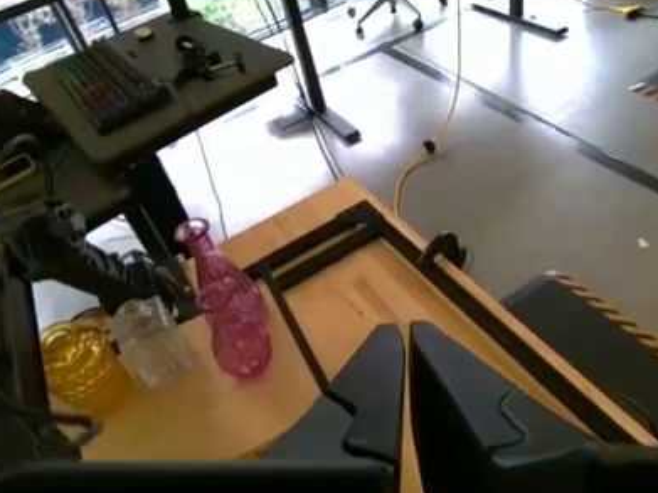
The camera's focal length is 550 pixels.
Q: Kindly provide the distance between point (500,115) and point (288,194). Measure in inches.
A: Approximately 43.4 inches.
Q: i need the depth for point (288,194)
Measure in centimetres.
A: Maybe 252.6 centimetres.
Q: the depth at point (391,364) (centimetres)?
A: About 8.2 centimetres from the camera.
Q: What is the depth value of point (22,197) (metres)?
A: Estimated at 1.081 metres.
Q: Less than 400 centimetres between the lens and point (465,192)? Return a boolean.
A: True
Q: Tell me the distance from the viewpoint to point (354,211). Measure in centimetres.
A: Point (354,211) sits about 93.5 centimetres away.
